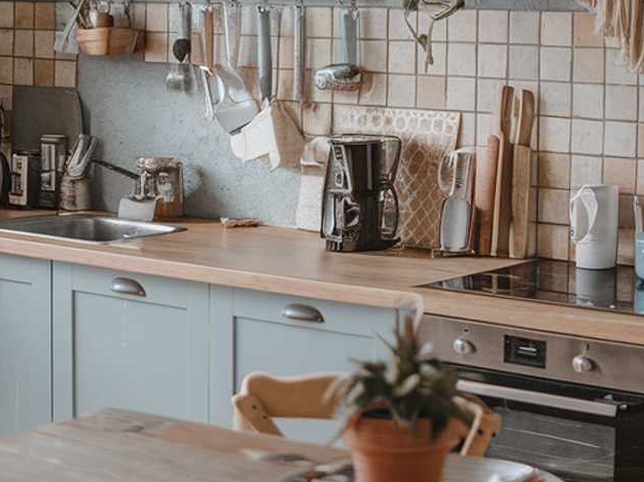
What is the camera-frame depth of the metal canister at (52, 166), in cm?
499.6
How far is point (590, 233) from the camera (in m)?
3.795
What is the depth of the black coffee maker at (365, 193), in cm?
409.8
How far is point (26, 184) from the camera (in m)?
5.035
